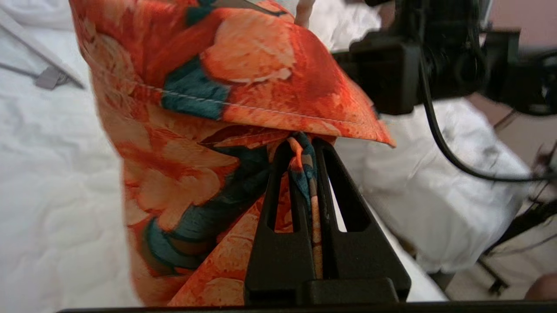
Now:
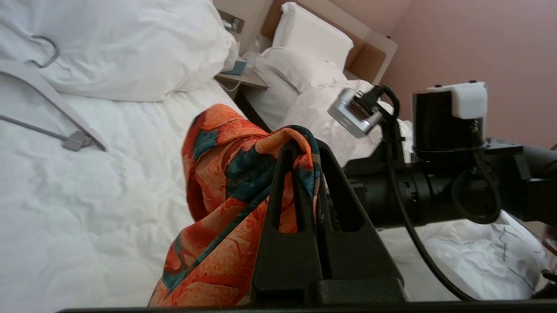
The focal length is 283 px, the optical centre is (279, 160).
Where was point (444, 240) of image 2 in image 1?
[437, 171]
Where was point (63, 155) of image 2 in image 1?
[37, 94]
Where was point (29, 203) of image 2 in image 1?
[9, 144]
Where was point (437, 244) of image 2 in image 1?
[430, 175]
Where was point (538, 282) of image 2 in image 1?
[521, 205]
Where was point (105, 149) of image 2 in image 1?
[83, 87]
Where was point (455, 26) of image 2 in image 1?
out of view
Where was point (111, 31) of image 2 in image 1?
out of view
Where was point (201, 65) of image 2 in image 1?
out of view
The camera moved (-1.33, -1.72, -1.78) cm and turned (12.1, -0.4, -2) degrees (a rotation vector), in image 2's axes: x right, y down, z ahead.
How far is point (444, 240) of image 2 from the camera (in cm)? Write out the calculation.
In image 1: (437, 171)
Lens distortion: small
Without the rotation = (437, 171) rotated by (-12.1, 0.4, 2) degrees = (443, 238)
Parallax in y = 238 - 240 = -2 px, too small to triangulate
Depth by eye ~ 106.5 cm
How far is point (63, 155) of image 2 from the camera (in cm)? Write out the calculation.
In image 1: (37, 94)
Lens distortion: small
Without the rotation = (37, 94) rotated by (-12.1, 0.4, 2) degrees = (49, 147)
Parallax in x = 49 - 63 = -14 px
Pixels from centre = 49 - 279 = -230 px
Depth = (focal length * move right - pixels from centre * move ahead) / parallax = (283 * (-1.33) - (-230) * (-1.78)) / (-14) = (-376.39 - 409.4) / (-14) = -785.79 / (-14) = 56.1 cm
